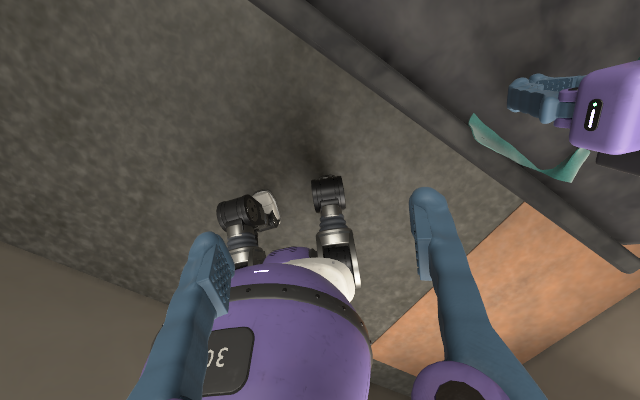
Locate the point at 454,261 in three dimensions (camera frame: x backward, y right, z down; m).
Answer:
(-0.080, 0.045, 0.020)

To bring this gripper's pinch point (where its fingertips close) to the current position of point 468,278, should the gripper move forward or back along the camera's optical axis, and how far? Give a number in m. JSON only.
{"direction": "back", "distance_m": 0.062}

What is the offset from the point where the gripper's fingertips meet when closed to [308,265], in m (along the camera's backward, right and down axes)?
(-0.540, -0.030, 0.166)

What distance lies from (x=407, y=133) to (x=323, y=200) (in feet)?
1.875

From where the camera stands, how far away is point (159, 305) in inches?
59.52

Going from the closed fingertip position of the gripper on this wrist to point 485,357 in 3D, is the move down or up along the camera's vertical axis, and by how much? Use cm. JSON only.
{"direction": "down", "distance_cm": 1.7}

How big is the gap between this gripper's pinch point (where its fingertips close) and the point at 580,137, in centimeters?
18.3

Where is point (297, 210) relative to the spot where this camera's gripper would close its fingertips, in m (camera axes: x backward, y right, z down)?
(-1.136, -0.117, 0.038)

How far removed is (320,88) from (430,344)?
6.033 feet

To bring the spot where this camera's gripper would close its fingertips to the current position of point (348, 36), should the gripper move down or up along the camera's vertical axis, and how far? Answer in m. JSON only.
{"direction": "up", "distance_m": 0.182}

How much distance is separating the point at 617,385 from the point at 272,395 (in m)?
2.285

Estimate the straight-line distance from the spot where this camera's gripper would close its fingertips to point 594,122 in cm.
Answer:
18.1

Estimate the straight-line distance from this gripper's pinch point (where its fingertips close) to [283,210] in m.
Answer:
1.152

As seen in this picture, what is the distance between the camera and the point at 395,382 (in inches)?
75.54

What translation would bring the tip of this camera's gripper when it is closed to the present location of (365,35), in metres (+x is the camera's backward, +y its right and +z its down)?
(-0.120, 0.050, -0.192)

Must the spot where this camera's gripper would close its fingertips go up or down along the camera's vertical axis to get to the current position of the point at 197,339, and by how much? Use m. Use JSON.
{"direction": "down", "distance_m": 0.031}

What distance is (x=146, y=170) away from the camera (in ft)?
3.844

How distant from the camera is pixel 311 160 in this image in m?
1.160

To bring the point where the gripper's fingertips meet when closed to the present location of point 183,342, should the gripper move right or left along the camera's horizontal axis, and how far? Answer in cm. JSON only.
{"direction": "left", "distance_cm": 4.1}

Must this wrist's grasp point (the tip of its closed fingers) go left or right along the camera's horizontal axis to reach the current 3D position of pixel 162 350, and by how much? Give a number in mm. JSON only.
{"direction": "left", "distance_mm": 46}
